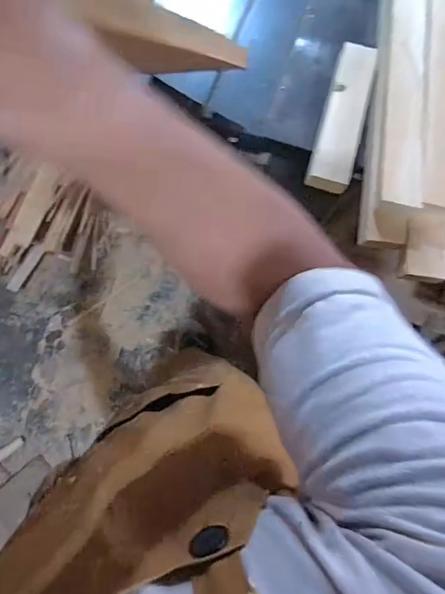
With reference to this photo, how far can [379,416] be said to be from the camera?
203 mm

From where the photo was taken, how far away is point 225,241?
0.24 metres

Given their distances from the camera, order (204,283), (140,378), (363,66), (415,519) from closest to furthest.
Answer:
(415,519) → (204,283) → (363,66) → (140,378)

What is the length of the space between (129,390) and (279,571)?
1.33 m

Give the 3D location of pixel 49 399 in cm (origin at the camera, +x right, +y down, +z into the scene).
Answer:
(-59.5, 34.5, 140.1)

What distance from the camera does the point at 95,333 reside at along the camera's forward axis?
1478 millimetres

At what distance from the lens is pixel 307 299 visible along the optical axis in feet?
0.81

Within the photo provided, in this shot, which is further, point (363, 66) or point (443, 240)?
point (363, 66)

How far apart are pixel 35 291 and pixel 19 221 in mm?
261

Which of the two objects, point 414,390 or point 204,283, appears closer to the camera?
point 414,390

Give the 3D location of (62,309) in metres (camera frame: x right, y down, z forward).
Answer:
(-0.581, 0.041, 1.462)

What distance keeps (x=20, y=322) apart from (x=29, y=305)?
6.8 cm

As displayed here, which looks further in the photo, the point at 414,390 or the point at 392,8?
the point at 392,8

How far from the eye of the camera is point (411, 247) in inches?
26.64

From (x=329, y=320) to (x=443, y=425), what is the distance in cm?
6.8

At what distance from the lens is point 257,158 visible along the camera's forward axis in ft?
2.99

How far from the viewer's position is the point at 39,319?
1.44 meters

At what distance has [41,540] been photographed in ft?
0.99

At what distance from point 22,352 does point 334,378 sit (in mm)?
1423

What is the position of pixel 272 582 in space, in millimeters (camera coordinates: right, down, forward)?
(18, 111, 180)

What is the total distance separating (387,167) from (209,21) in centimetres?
48.4

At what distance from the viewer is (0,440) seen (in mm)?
1331

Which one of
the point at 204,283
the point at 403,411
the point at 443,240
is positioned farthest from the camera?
the point at 443,240
